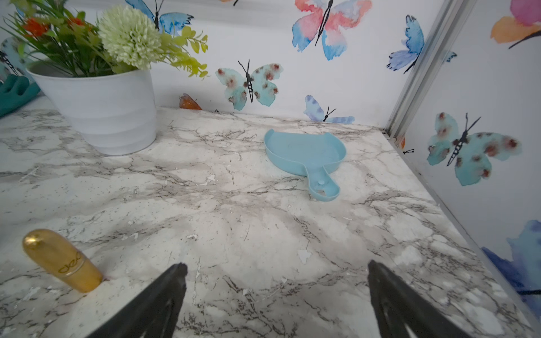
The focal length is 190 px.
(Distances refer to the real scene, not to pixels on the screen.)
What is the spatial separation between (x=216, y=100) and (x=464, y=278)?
511 millimetres

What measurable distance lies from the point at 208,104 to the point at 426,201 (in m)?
0.48

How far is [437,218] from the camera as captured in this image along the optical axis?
263mm

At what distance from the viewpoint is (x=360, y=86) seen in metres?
0.44

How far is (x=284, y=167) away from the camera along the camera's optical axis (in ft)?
0.99

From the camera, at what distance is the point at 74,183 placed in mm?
256

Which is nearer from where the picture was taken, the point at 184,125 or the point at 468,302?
the point at 468,302

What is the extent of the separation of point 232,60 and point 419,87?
406mm

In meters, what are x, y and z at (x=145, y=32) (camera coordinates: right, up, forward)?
(-0.148, 0.150, 0.224)

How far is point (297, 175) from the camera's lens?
30.4 cm

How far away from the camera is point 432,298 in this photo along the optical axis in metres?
0.19

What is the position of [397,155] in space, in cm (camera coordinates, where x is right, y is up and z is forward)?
(25.1, 2.5, 37.2)

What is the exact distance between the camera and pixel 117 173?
0.902 feet

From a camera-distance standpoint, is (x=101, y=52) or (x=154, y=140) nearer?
(x=101, y=52)

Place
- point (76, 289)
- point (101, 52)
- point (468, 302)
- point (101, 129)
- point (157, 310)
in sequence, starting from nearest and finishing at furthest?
point (157, 310)
point (76, 289)
point (468, 302)
point (101, 52)
point (101, 129)

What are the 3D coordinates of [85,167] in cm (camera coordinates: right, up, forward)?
(-27.1, 0.2, 27.9)

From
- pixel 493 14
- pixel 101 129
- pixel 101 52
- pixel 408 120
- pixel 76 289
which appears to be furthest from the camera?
pixel 408 120

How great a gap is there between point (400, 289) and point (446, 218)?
27.1 cm

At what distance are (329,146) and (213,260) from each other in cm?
26.2

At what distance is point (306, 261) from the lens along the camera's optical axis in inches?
8.07

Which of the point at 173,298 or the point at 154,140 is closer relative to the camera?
the point at 173,298

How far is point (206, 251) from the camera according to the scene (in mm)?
203

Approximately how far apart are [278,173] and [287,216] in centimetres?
7.9
